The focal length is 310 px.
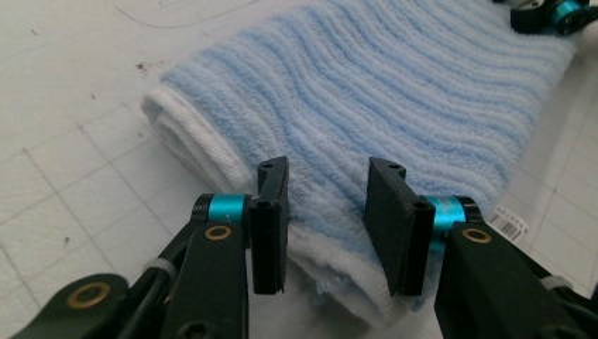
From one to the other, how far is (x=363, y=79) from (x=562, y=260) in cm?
11.7

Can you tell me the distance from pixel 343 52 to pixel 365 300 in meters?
0.126

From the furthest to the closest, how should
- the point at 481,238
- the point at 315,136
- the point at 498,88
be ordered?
the point at 498,88, the point at 315,136, the point at 481,238

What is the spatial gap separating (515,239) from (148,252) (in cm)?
14.6

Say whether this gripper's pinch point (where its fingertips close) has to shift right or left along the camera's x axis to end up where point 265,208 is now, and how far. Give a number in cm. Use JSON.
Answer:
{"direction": "left", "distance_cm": 1.8}

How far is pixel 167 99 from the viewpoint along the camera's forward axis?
99 mm

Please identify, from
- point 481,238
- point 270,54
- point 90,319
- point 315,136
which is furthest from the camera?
point 270,54

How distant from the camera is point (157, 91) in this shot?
0.327 feet

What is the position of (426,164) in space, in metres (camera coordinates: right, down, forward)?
(0.049, -0.002, 0.117)

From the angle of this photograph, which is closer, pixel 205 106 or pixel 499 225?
pixel 205 106

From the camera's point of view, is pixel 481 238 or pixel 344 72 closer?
pixel 481 238

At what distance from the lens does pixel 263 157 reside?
0.331ft

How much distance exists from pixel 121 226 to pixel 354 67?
12.8 centimetres

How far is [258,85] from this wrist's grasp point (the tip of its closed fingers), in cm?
4.3

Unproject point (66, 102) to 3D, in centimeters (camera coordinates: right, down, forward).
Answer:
(-10.1, -2.9, 13.2)

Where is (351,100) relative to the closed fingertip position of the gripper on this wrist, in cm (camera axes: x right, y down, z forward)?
(1.4, -3.3, 2.7)

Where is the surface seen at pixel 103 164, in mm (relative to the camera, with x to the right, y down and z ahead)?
(-76, -2, 118)

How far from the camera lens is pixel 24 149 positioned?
116 mm

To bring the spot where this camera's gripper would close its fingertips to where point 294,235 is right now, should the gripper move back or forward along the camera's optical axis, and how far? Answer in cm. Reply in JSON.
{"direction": "back", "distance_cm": 2.0}

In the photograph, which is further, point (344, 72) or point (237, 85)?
point (344, 72)

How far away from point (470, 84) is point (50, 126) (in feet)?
0.660

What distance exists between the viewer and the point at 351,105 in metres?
0.136

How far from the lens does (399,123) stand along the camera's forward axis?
0.438 feet

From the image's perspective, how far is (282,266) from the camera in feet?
0.257

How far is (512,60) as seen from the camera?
0.181 metres

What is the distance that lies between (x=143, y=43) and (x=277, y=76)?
0.085 metres

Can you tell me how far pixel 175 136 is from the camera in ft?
0.328
